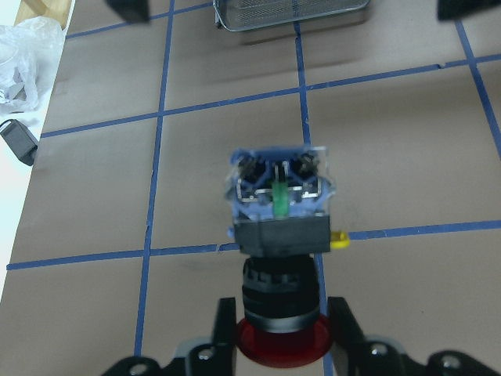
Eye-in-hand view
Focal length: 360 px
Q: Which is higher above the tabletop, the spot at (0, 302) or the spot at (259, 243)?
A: The spot at (259, 243).
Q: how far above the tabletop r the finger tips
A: 29.0 centimeters.
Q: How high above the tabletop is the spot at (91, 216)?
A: 0.0 centimeters.
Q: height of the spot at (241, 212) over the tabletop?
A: 34.1 centimeters.
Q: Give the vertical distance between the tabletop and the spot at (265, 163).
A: 34.4 centimeters.
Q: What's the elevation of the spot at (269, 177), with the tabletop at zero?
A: 34.3 centimeters.
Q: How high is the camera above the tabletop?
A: 45.9 centimeters.
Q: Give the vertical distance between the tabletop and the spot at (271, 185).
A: 34.3 centimeters.
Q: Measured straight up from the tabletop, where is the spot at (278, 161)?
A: 34.3 centimeters.
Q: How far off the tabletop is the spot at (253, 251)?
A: 33.4 centimeters.
